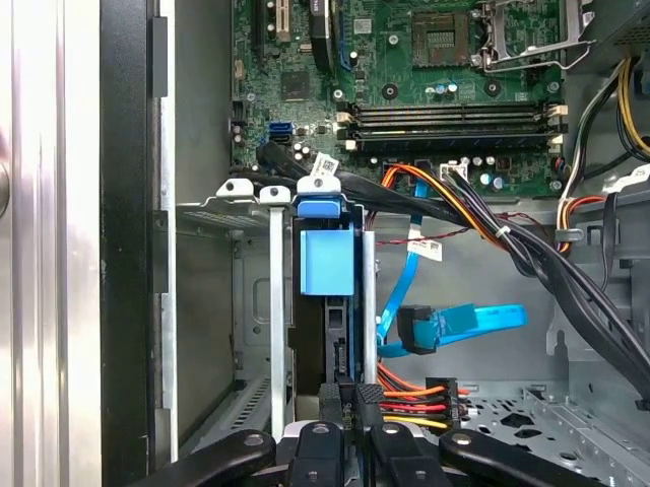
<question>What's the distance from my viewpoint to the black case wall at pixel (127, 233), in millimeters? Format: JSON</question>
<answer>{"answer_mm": 149}</answer>
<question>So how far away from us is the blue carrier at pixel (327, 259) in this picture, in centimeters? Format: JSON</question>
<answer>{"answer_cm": 16.1}</answer>
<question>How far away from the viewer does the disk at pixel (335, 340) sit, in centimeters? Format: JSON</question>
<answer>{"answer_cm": 16.5}</answer>
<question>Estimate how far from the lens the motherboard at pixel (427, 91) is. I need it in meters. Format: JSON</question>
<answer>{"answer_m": 0.298}</answer>
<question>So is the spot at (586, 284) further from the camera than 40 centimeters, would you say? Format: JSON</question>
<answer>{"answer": false}</answer>
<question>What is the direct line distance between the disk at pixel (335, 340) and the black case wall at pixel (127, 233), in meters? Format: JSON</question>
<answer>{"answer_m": 0.090}</answer>
